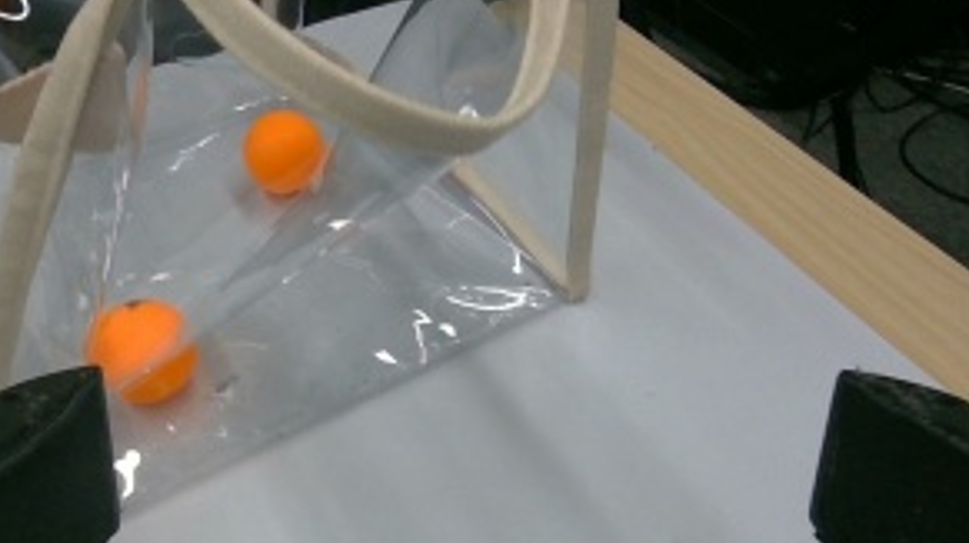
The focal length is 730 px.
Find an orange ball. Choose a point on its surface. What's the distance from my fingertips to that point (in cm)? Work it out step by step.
Where the fingertips would meet: pixel (458, 404), depth ≈ 11.2 cm
Orange ball: pixel (134, 348), depth ≈ 27.2 cm
Ahead = object depth − fingertip depth = 27.2 − 11.2 = 16.0 cm
Right of the fingertips ≈ -10.9 cm
Down from the fingertips ≈ -0.9 cm
Straight-line distance = √(ahead² + right² + down²) = √(16.0² + (-10.9)² + (-0.9)²) = 19.4 cm
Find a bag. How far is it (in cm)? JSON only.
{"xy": [244, 204], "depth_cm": 36.6}
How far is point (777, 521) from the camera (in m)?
0.263
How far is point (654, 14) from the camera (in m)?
1.543
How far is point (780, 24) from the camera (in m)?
1.374
